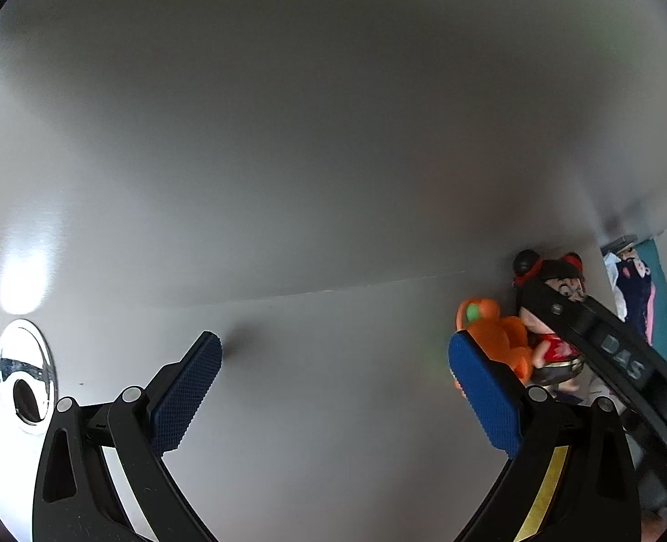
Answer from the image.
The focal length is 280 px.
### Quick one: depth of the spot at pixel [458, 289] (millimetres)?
157 mm

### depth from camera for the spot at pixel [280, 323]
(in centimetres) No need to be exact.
12 cm

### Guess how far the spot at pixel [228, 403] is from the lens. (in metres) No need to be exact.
0.11 m

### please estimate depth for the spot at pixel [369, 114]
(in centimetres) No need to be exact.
6 cm

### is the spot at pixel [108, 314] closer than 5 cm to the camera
no

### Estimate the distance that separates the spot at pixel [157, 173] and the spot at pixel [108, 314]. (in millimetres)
92 mm

